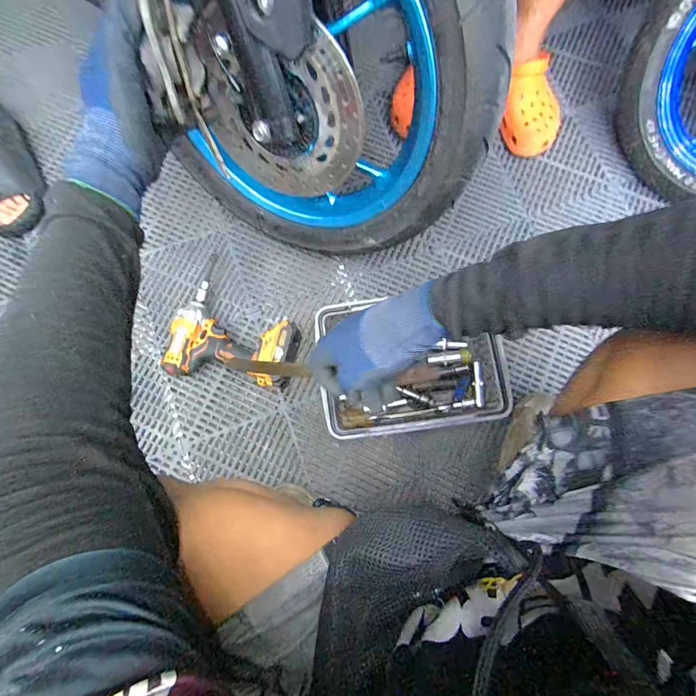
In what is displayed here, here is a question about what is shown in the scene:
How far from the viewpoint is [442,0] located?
32.5 cm

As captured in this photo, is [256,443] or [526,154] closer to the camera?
[256,443]

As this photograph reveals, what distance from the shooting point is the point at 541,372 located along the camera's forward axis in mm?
689

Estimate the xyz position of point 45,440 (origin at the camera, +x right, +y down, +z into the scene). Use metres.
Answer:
(-0.180, 0.055, 0.213)

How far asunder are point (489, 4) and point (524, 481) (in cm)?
46.3

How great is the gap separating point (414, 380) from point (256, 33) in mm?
521

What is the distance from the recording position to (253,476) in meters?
0.661

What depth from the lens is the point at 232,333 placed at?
71.0cm

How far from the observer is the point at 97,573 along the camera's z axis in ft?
0.552

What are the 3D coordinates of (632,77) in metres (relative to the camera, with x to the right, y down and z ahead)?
(0.522, -0.498, 0.662)

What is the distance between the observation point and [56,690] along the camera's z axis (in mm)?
143

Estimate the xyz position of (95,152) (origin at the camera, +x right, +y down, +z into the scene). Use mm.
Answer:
(-201, -155, 284)

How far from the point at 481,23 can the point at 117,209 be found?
36.3 cm

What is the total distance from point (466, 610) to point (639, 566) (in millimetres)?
173

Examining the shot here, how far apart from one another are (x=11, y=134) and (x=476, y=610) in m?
1.176

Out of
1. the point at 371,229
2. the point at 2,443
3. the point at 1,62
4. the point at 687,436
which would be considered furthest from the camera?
the point at 1,62

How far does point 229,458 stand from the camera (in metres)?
0.669

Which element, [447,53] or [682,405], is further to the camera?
[447,53]

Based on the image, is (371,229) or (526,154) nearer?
(371,229)

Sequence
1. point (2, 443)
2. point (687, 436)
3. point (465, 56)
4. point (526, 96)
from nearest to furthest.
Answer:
point (2, 443) < point (687, 436) < point (465, 56) < point (526, 96)

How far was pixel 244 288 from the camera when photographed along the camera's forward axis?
0.730 m

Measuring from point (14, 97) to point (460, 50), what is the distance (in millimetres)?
1194

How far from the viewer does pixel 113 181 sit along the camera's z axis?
0.959 feet
